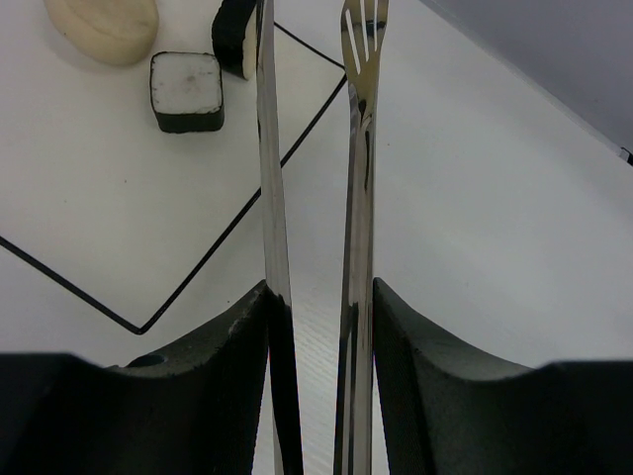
Of the spot at (305,410) and the spot at (304,168), which is a longer way from the camera?
Answer:
The spot at (304,168)
Find the depth of the spot at (182,256). No need to be exact.
Answer:
23 cm
How far is the spot at (294,41) from me, looking through this camera? No need to be exact.
Answer:
29 cm
What is the distance between the camera and the spot at (192,161)? No need to be exact.
Answer:
24 cm
depth check: the spot at (159,111) vs the spot at (188,365), which is farther
Answer:
The spot at (159,111)
I'd like to know the distance between the spot at (304,168) and the spot at (294,41). No need to be exact.
Answer:
10 cm
